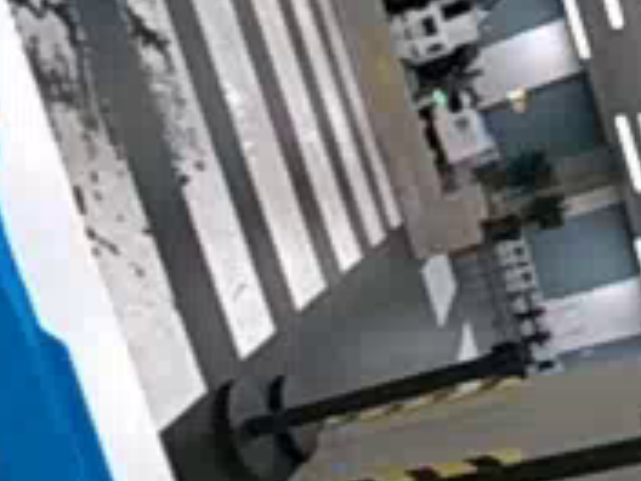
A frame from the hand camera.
[request] Tell which is farther away: pixel 191,344 or pixel 234,216.
[reply] Pixel 234,216.
[request] How far off is pixel 100,100 from whoever took this picture (m)?
[reply] 2.27 m.
[request] Please report the distance between the lens and pixel 442,9. Measure in m.
[reply] 10.08 m.
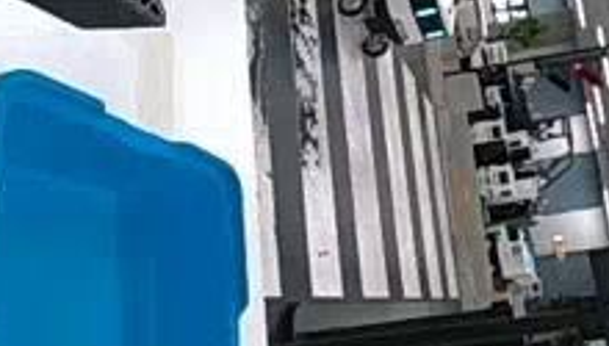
[request] Tell which is farther away: pixel 278,200 or pixel 37,134.
[reply] Pixel 278,200.
[request] How far off is pixel 413,286 from whoever took this picture (m)?
[reply] 4.63 m.
[request] Please report the distance between the lens and pixel 394,294. Measure in m.
[reply] 4.08 m.
